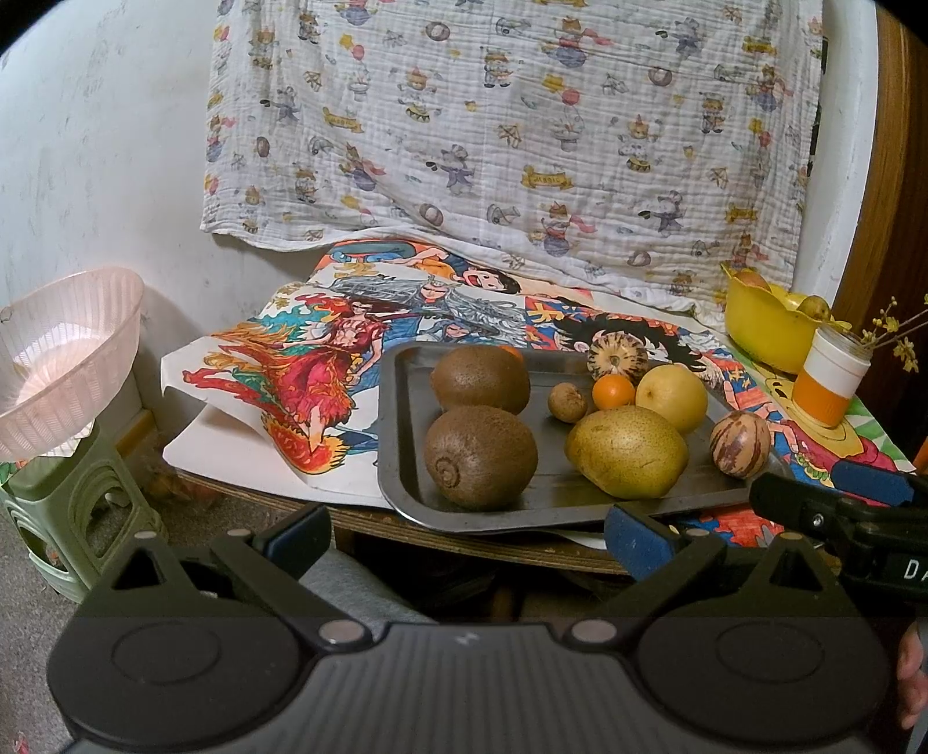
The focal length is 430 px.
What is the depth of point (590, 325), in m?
0.489
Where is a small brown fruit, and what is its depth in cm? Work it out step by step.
Location: (565, 401)
Edge pixels: (552, 413), (580, 393)
Apparent size = sqrt((580 - 552)^2 + (413 - 393)^2) = 34 px
Physical size: about 2.6 cm
Distance = focal length * physical size / apparent size = 430 * 2.6 / 34 = 32.9 cm
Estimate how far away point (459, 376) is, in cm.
27.3
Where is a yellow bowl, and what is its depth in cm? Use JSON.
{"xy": [765, 325], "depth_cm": 45.5}
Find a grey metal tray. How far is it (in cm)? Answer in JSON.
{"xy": [558, 496], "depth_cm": 24.1}
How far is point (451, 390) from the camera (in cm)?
27.3
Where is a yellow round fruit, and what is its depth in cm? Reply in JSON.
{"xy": [671, 391], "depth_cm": 28.5}
